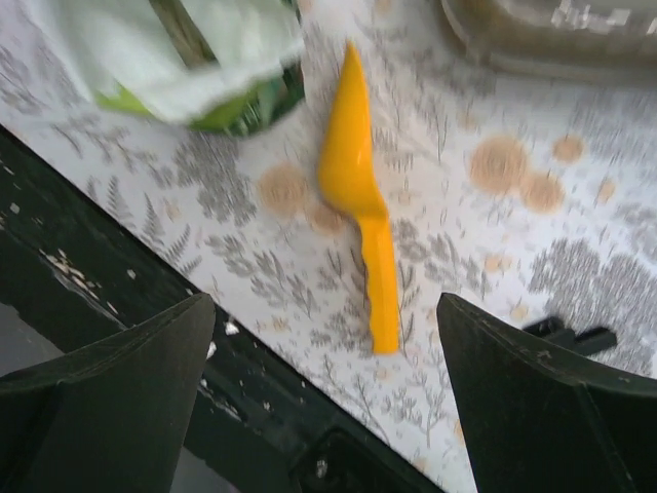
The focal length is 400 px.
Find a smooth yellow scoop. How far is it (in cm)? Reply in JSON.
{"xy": [354, 195], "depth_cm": 30.6}
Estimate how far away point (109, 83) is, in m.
0.136
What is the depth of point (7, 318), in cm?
35.1
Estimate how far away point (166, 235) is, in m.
0.335
